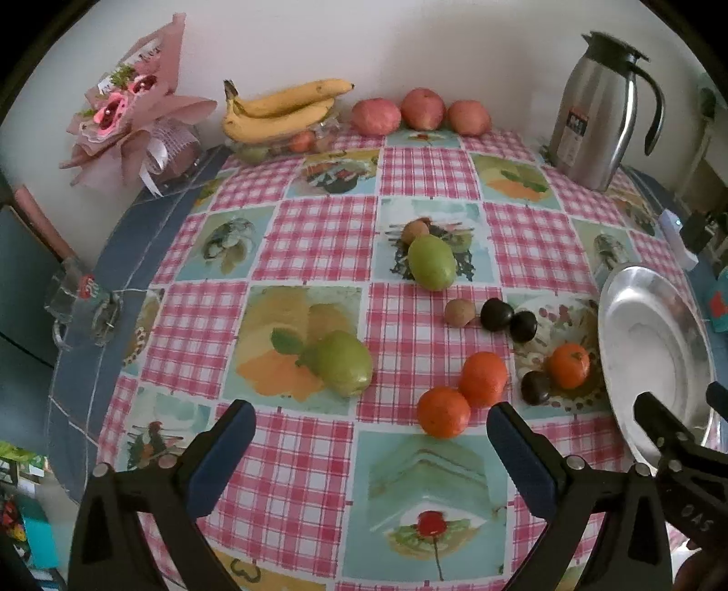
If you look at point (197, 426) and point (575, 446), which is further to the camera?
point (197, 426)

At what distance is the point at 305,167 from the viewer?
13.81 inches

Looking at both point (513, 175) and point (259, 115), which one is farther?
point (259, 115)

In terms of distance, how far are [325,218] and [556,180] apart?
343 millimetres

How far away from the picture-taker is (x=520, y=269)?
24.6 centimetres

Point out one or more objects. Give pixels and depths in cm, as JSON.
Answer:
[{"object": "checked cloth", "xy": [328, 235], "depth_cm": 28.6}]

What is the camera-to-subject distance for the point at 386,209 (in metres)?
0.296

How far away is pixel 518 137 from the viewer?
0.374 m

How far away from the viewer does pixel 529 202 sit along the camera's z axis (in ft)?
0.943

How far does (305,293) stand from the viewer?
0.254m

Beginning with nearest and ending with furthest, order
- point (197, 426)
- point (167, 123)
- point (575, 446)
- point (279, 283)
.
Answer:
1. point (575, 446)
2. point (197, 426)
3. point (279, 283)
4. point (167, 123)

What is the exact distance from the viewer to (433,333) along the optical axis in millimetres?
226

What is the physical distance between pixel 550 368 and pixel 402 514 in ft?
0.518

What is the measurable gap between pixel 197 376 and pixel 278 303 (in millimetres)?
108

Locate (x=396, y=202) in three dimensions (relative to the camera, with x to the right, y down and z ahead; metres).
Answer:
(0.032, -0.134, 0.300)

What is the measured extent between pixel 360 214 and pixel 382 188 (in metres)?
0.053

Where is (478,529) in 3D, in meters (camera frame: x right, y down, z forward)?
(0.078, 0.148, 0.145)

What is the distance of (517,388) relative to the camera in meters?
0.196
